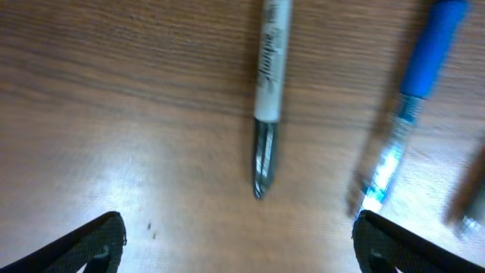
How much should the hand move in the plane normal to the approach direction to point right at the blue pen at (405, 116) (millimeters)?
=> 82 mm to the right and 28 mm up
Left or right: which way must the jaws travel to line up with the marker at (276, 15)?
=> Right
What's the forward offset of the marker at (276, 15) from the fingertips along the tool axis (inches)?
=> 1.9 in
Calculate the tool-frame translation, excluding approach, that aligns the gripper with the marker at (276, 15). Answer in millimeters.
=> 15 mm to the right and 73 mm up
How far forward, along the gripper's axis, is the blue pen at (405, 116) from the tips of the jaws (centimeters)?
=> 4.4 cm
